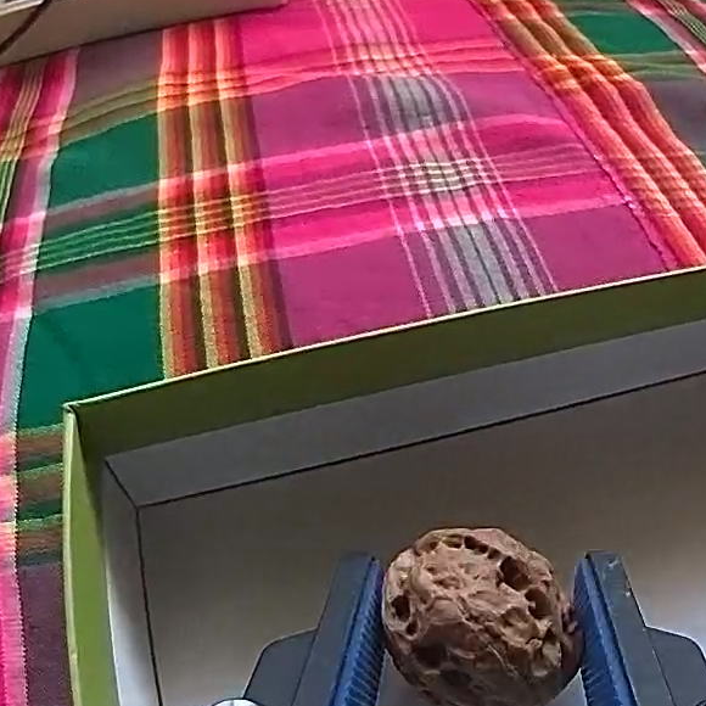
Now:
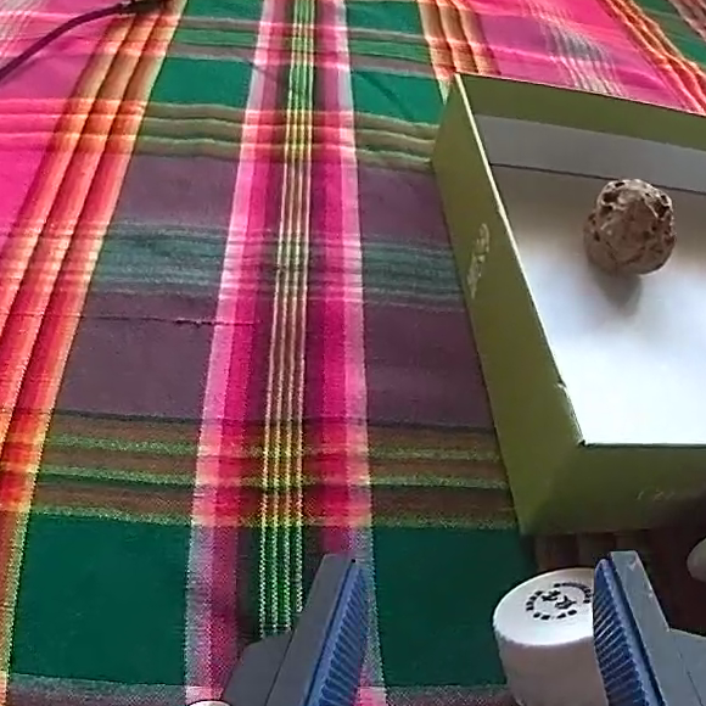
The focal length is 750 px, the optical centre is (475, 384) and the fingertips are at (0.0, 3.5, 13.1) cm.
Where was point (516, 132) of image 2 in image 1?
[212, 447]
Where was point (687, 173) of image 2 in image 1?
[599, 374]
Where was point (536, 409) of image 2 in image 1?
out of view
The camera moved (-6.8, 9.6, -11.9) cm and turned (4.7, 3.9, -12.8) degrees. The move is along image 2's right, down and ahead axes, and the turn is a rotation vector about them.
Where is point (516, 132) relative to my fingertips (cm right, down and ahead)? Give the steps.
Same point in image 1: (212, 447)
Lens distortion: small
Without the rotation = (212, 447) rotated by (-4.7, -3.9, 12.8) degrees = (137, 444)
Parallax in x = 137 - 516 = -379 px
Pixels from centre = 137 - 475 = -338 px
Depth = (focal length × move right - pixels from centre × move ahead) / parallax = (750 × (-6.8) - (-338) × (-11.9)) / (-379) = (-5100 - 4022.2) / (-379) = -9122.2 / (-379) = 24.1 cm
Right of the camera ≈ 1.4 cm
Down from the camera ≈ -8.4 cm
Offset = (right, down, depth) - fingertips = (1.4, -8.4, 24.1) - (0.0, 3.5, 13.1) = (1.4, -11.9, 11.0) cm
Is that point where the fingertips would close? no
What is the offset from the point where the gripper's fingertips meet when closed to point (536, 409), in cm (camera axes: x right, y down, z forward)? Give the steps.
Same point in image 1: out of view, so can't triangulate
Depth by eye ≈ 15.7 cm
Right of the camera = (x - centre x) × depth / focal length = (536 - 475) × 15.7 / 750 = 1.3 cm
Down from the camera = (y - centre y) × depth / focal length = (409 - 384) × 15.7 / 750 = 0.5 cm
Offset = (right, down, depth) - fingertips = (1.3, 0.5, 15.7) - (0.0, 3.5, 13.1) = (1.3, -3.0, 2.6) cm
Is that point where the fingertips would close? no
